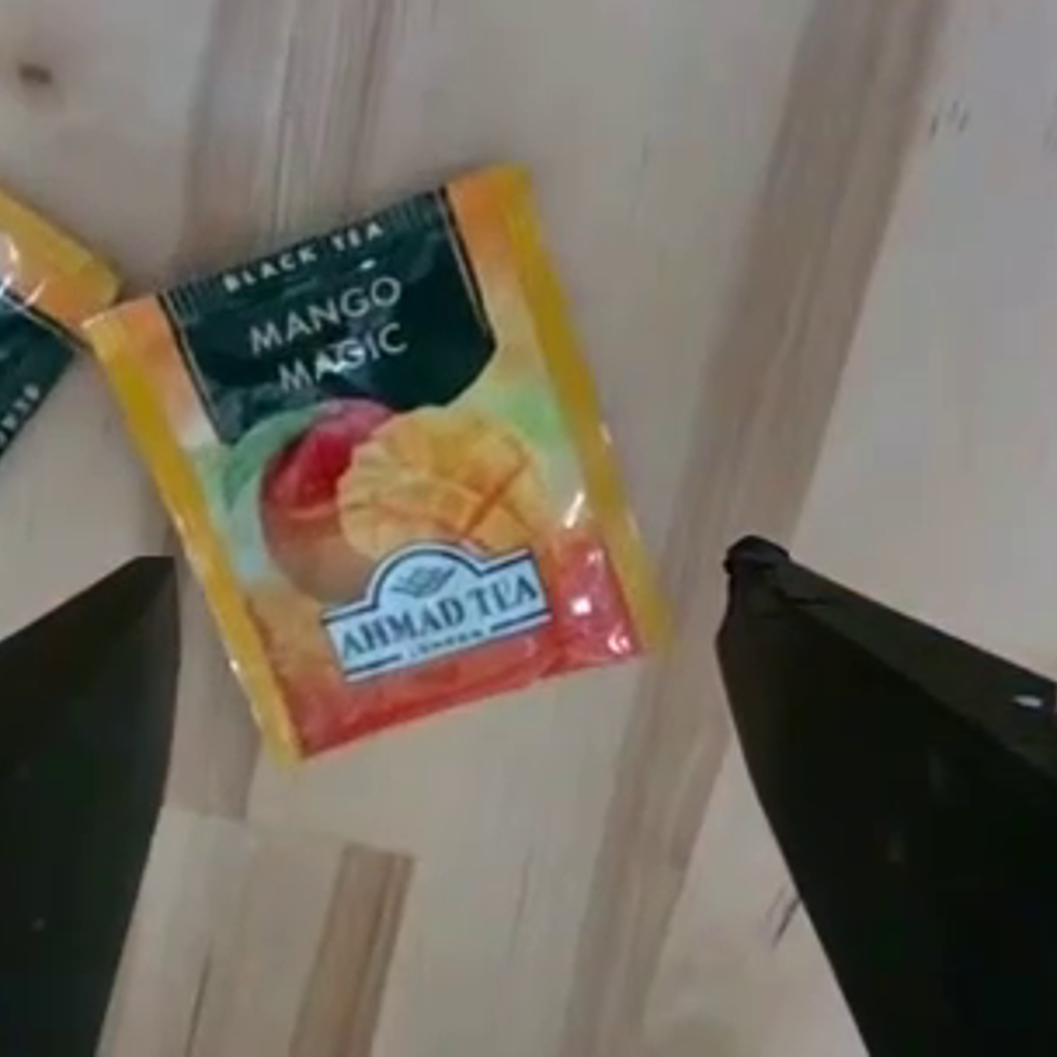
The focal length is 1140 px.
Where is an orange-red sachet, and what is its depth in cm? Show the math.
Position in the image: (373, 460)
Opposite edges: (303, 242), (457, 704)
Apparent size = √((457 − 303)² + (704 − 242)²) = 487 px
Physical size ≈ 7.3 cm
Depth = focal length × physical size ÷ apparent size = 1140 × 7.3 ÷ 487 = 17.1 cm
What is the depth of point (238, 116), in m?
0.159
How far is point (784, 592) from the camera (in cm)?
9.5
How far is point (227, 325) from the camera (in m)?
0.163
